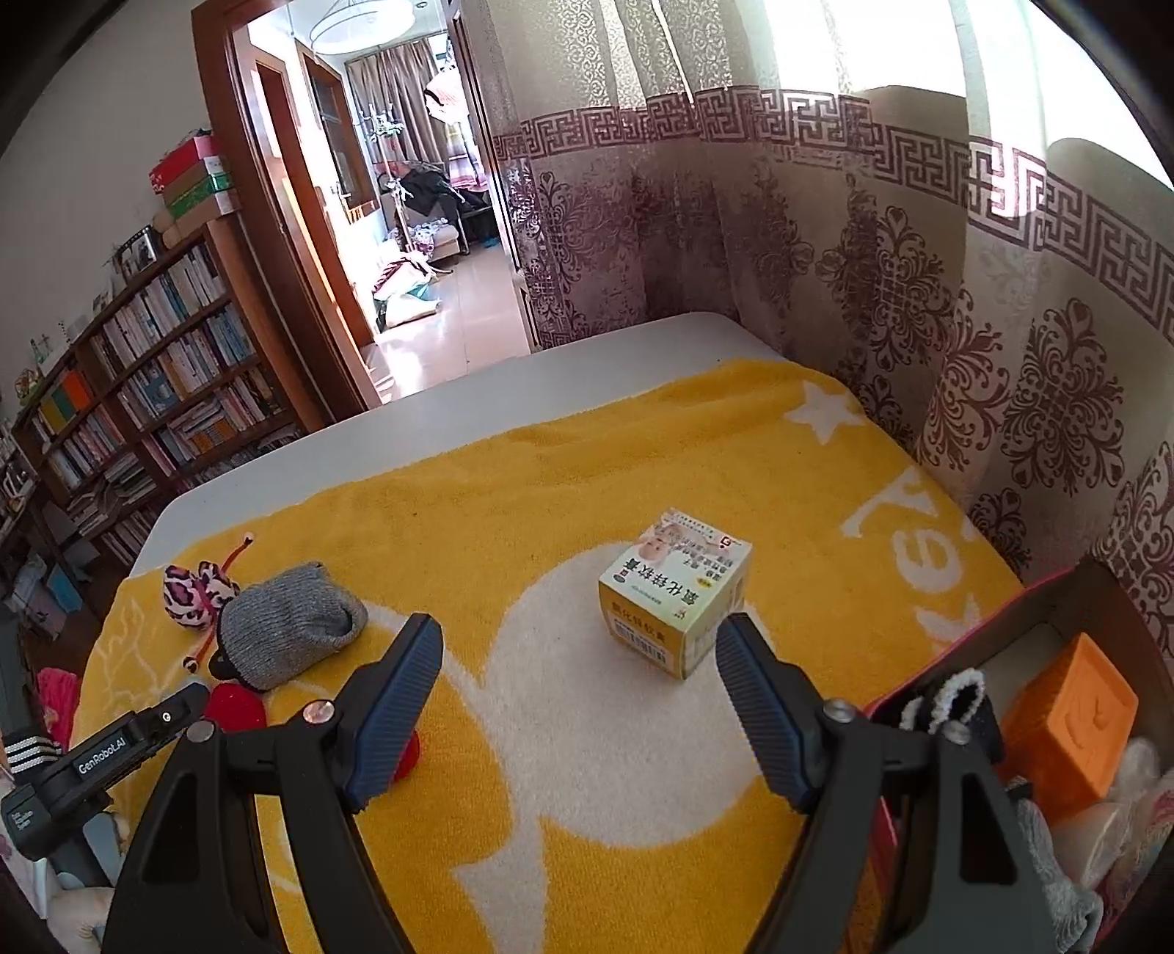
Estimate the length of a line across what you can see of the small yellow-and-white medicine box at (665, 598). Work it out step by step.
True size ≈ 6.2 cm
Edges: (631, 647), (716, 529)
Size in pixels = √((716 - 631)² + (647 - 529)²) = 145 px
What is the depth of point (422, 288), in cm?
281.7
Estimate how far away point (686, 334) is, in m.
0.432
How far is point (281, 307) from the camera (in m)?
1.244
